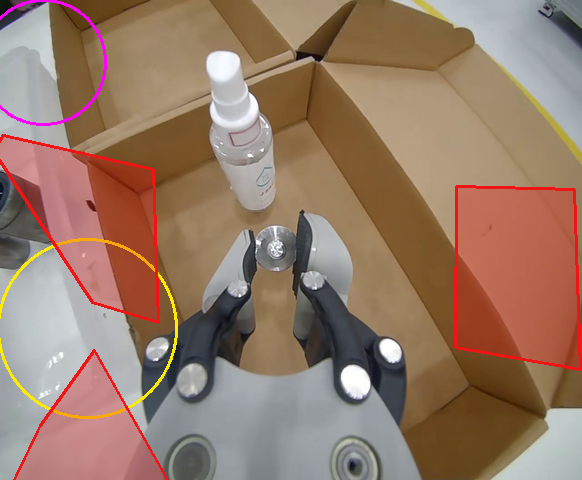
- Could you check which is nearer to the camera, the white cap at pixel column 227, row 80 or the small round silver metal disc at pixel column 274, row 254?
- the white cap
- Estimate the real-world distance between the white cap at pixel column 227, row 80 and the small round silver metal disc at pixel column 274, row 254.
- about 9.1 centimeters
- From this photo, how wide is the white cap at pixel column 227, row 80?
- about 1.6 centimeters
